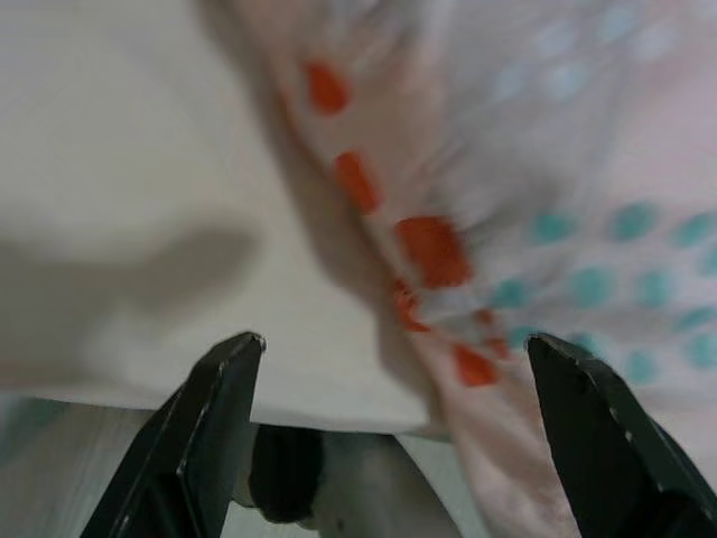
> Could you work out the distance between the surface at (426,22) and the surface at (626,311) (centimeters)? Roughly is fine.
I get 13 cm.
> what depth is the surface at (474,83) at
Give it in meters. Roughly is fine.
The surface at (474,83) sits about 0.13 m away.
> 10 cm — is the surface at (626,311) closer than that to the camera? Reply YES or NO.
NO
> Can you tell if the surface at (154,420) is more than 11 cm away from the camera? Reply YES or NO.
NO
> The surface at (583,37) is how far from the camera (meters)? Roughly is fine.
0.13 m, roughly.
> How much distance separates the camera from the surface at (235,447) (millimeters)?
I'd say 90 mm.
